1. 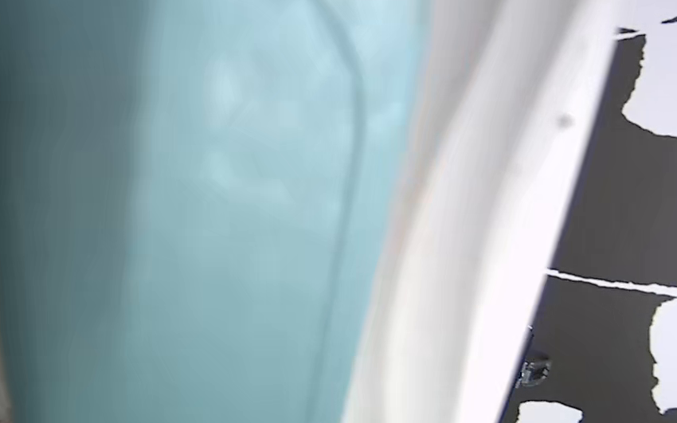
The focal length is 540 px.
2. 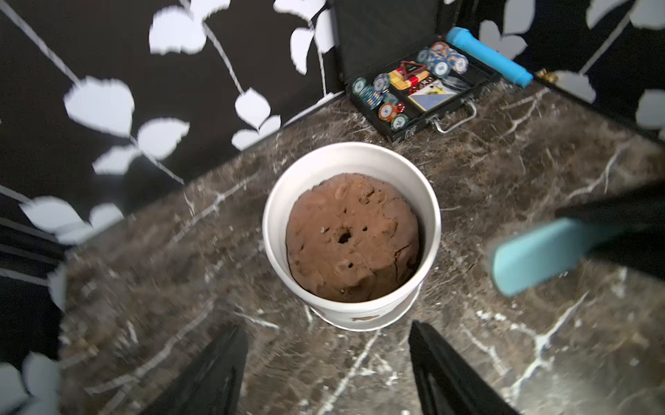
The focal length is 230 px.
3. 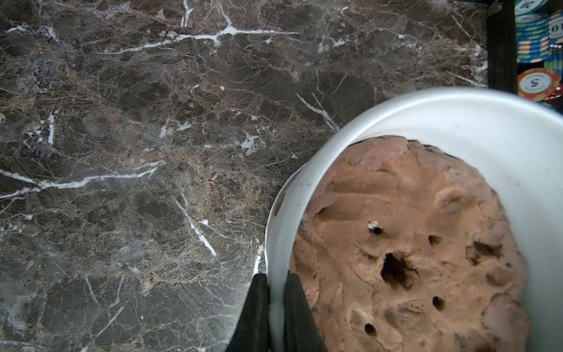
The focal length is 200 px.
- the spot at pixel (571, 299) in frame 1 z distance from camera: 60.8 cm
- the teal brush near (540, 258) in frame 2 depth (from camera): 15.9 cm
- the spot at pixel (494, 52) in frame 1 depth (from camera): 7.7 cm
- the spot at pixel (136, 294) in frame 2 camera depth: 45.1 cm
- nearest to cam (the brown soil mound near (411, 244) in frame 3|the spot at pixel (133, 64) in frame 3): The brown soil mound near (411, 244) in frame 3
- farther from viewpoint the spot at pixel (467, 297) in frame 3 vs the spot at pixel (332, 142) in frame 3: The spot at pixel (467, 297) in frame 3
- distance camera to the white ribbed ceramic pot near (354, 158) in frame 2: 34.0 cm
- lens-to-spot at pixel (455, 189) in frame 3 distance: 13.5 cm
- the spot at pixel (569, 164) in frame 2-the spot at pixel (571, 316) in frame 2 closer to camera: The spot at pixel (571, 316) in frame 2
